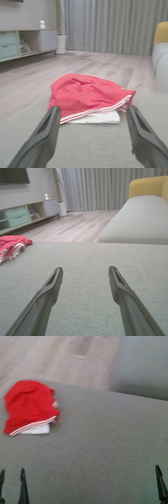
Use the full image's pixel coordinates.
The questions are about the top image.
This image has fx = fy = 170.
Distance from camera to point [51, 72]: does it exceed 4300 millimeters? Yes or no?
No.
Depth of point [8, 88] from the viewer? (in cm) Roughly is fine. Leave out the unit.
161
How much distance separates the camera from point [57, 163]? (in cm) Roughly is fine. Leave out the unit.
24
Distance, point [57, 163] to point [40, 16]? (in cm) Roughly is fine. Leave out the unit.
330
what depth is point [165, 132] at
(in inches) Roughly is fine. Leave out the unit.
11
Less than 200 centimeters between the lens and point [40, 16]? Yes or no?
No.
